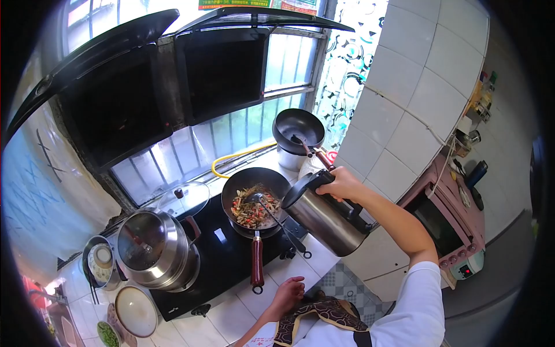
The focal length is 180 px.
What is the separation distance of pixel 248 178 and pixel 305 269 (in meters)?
0.422

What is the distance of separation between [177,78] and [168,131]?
0.195m

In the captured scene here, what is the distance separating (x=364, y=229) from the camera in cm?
43.4

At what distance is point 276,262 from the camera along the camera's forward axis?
2.006ft

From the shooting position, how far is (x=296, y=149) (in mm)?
834

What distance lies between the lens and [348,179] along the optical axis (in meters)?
0.363

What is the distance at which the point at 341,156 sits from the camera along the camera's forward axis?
64.2 centimetres

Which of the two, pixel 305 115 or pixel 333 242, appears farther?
pixel 305 115

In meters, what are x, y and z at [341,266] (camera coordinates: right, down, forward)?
(0.548, 0.718, 1.216)

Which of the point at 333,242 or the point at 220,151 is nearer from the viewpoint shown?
the point at 333,242

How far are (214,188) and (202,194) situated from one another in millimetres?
65

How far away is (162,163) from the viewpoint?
5081 mm

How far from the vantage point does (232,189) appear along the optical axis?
66.8 cm

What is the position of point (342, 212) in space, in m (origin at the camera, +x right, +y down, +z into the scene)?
(0.183, 0.091, 0.434)

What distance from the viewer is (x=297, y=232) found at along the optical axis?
0.651 m

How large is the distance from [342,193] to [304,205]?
4.62 inches

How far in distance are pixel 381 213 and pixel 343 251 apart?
0.654 feet

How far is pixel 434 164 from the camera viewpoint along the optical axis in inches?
19.85

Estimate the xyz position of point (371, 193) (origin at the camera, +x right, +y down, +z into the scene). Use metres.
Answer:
(0.202, 0.033, 0.326)

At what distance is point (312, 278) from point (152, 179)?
2.672 feet
